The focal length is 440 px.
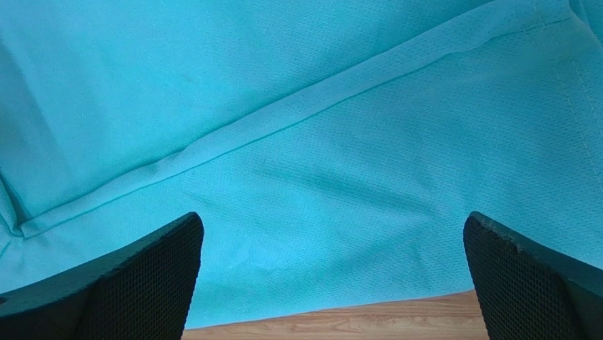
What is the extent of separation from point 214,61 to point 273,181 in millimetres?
65

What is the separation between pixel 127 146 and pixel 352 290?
0.151 m

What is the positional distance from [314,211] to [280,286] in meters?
0.053

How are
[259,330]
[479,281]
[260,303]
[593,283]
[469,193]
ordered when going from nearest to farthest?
[593,283] < [479,281] < [469,193] < [260,303] < [259,330]

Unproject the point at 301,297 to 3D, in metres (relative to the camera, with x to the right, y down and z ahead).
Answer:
(0.001, 0.068, 0.236)

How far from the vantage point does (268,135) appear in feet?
0.691

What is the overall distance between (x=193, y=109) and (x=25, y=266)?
207mm

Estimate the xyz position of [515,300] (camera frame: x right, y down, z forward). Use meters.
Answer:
(0.052, 0.032, 0.101)

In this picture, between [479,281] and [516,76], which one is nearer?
[479,281]

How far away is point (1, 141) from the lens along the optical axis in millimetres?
310

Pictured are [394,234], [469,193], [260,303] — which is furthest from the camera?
[260,303]

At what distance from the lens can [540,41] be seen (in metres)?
0.145

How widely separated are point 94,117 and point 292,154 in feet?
0.425

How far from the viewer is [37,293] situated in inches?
3.33

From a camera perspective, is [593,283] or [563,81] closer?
[593,283]

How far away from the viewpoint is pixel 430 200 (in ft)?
0.624

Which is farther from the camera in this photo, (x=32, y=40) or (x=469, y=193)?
(x=32, y=40)

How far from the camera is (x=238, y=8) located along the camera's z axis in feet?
0.645

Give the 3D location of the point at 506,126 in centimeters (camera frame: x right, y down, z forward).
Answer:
(8.1, -1.7, 16.5)

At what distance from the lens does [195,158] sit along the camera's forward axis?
0.773 ft

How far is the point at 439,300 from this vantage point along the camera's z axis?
0.211 m

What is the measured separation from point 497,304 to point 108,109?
0.226 meters

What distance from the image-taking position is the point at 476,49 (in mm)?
157
